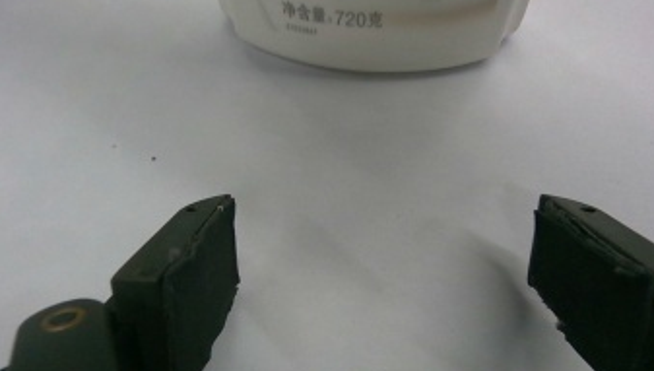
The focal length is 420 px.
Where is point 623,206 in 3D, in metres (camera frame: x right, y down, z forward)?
(0.085, 0.006, 0.115)

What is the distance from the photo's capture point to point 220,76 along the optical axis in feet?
0.47

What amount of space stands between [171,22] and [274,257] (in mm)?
100

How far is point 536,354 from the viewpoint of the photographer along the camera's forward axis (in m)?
0.10

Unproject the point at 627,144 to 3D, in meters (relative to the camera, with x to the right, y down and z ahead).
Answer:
(0.093, -0.013, 0.125)

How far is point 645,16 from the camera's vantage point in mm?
151

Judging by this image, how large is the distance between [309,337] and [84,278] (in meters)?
0.06

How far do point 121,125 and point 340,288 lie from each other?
8.7cm

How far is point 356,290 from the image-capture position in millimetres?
108

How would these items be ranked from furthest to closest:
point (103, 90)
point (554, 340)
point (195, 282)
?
point (103, 90) > point (554, 340) > point (195, 282)

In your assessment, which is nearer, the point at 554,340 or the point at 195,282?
the point at 195,282

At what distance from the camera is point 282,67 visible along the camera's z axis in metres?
0.15

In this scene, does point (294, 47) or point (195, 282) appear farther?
point (294, 47)

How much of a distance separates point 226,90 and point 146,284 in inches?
3.63

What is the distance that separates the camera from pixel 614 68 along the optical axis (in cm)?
14.0

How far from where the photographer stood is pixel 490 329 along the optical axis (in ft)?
0.33

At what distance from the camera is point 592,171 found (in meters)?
0.12

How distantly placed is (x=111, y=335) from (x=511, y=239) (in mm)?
97

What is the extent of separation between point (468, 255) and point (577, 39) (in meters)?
0.09

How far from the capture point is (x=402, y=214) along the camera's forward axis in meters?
0.12

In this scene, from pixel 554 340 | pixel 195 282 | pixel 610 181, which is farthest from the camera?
pixel 610 181

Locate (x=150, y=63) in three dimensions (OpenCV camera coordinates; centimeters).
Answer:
(-6.1, -4.2, 14.9)

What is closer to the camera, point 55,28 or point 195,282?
point 195,282
